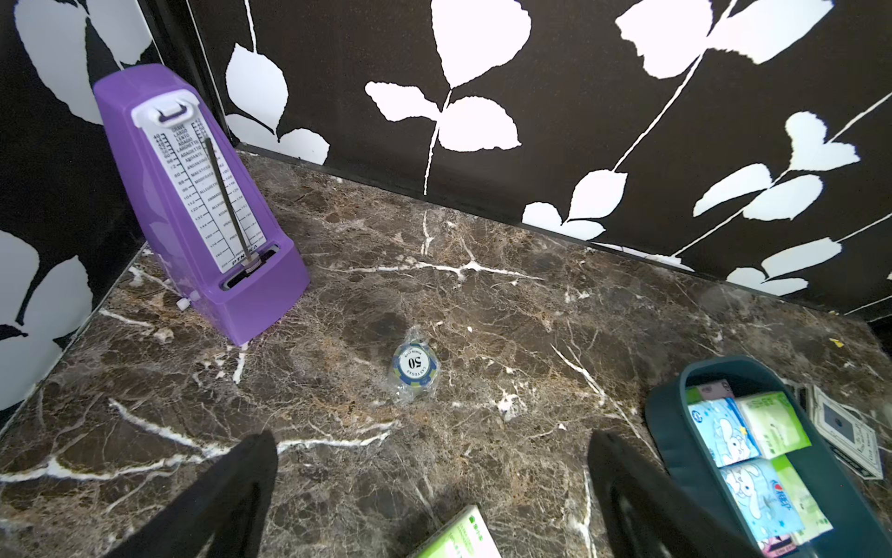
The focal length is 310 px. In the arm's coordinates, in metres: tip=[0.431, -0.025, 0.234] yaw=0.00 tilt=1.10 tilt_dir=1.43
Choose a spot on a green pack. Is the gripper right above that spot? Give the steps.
Green pack: at (462, 539)
Where the gripper would land: (375, 486)
Gap right in the image ≈ 0.069 m
Gap up in the image ≈ -0.033 m
Image right, in the arm's axes = (cos(yaw), sin(yaw)) = (cos(0.00), sin(0.00)) = (1.000, 0.000)
Image up, in the arm's axes = (-sin(yaw), cos(yaw)) = (0.000, 1.000)
Move = gap right × image right + gap up × image up = 0.069 × (1.000, 0.000) + (-0.033) × (0.000, 1.000) = (0.069, -0.033) m
New position = tip + move = (0.431, -0.025) + (0.069, -0.033) = (0.500, -0.058) m
Length of the move = √(0.069² + (-0.033)²) = 0.076 m
Lined up (within 0.02 m)? 0.076 ≥ 0.02, so no
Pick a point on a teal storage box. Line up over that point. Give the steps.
Teal storage box: at (711, 494)
Where the gripper would land: (375, 486)
Gap right in the image ≈ 0.305 m
Gap up in the image ≈ -0.007 m
Image right, in the arm's axes = (cos(yaw), sin(yaw)) = (cos(0.00), sin(0.00)) = (1.000, 0.000)
Image up, in the arm's axes = (-sin(yaw), cos(yaw)) = (0.000, 1.000)
Move = gap right × image right + gap up × image up = 0.305 × (1.000, 0.000) + (-0.007) × (0.000, 1.000) = (0.305, -0.007) m
New position = tip + move = (0.431, -0.025) + (0.305, -0.007) = (0.736, -0.032) m
Length of the move = √(0.305² + (-0.007)²) = 0.305 m
Lined up already (within 0.02 m)? 0.305 ≥ 0.02, so no
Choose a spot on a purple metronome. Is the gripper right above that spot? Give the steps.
Purple metronome: at (237, 270)
Where the gripper would land: (375, 486)
Gap right in the image ≈ -0.135 m
Gap up in the image ≈ 0.138 m
Image right, in the arm's axes = (cos(yaw), sin(yaw)) = (cos(0.00), sin(0.00)) = (1.000, 0.000)
Image up, in the arm's axes = (-sin(yaw), cos(yaw)) = (0.000, 1.000)
Move = gap right × image right + gap up × image up = -0.135 × (1.000, 0.000) + 0.138 × (0.000, 1.000) = (-0.135, 0.138) m
New position = tip + move = (0.431, -0.025) + (-0.135, 0.138) = (0.296, 0.113) m
Length of the move = √((-0.135)² + 0.138²) = 0.193 m
Lined up (within 0.02 m)? 0.193 ≥ 0.02, so no
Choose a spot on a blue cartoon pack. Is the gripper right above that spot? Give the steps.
Blue cartoon pack: at (717, 417)
Where the gripper would land: (375, 486)
Gap right in the image ≈ 0.332 m
Gap up in the image ≈ 0.053 m
Image right, in the arm's axes = (cos(yaw), sin(yaw)) = (cos(0.00), sin(0.00)) = (1.000, 0.000)
Image up, in the arm's axes = (-sin(yaw), cos(yaw)) = (0.000, 1.000)
Move = gap right × image right + gap up × image up = 0.332 × (1.000, 0.000) + 0.053 × (0.000, 1.000) = (0.332, 0.053) m
New position = tip + move = (0.431, -0.025) + (0.332, 0.053) = (0.763, 0.028) m
Length of the move = √(0.332² + 0.053²) = 0.336 m
Lined up (within 0.02 m)? 0.336 ≥ 0.02, so no
